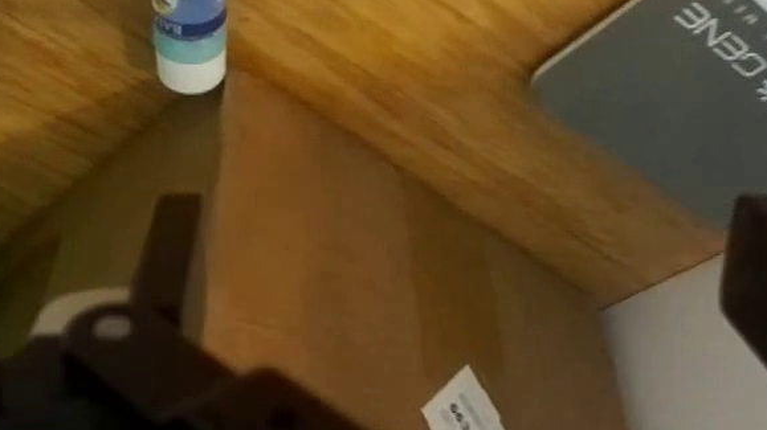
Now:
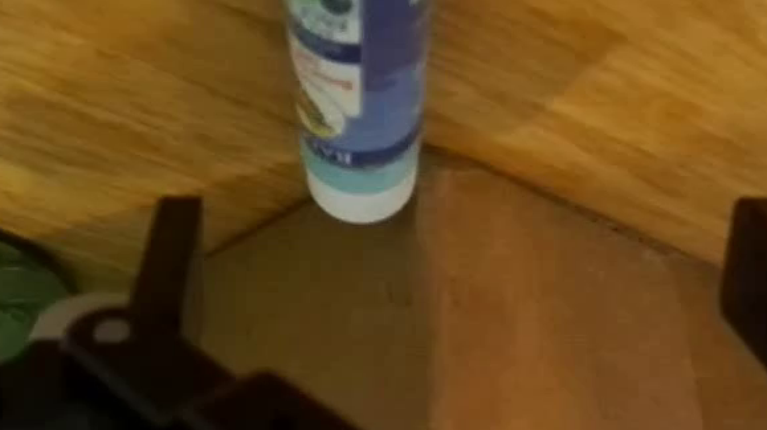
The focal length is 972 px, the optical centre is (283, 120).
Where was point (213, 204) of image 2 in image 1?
[95, 122]
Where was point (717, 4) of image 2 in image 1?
out of view
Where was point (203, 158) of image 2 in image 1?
[90, 75]
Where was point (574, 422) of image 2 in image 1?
[310, 205]
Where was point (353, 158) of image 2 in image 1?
[182, 30]
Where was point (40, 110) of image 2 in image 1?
out of view
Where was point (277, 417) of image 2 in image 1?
on the gripper
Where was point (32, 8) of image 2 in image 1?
out of view
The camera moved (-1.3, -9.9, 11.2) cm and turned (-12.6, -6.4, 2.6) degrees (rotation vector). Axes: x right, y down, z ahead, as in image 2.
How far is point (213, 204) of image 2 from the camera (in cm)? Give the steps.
In image 1: (95, 122)
Lens distortion: small
Without the rotation = (95, 122) rotated by (12.6, 6.4, -2.6) degrees = (198, -87)
Disparity in y = -87 − 204 = -291 px
Pixels from centre = -87 − 120 = -207 px
Depth = (focal length × move down − pixels from centre × move ahead) ÷ disparity = (972 × (-9.9) − (-207) × 11.2) ÷ (-291) = (-9622.8 − (-2318.4)) ÷ (-291) = -7304.4 ÷ (-291) = 25.1 cm
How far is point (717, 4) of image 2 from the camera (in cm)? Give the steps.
In image 1: out of view, so can't triangulate
Depth ≈ 16.7 cm
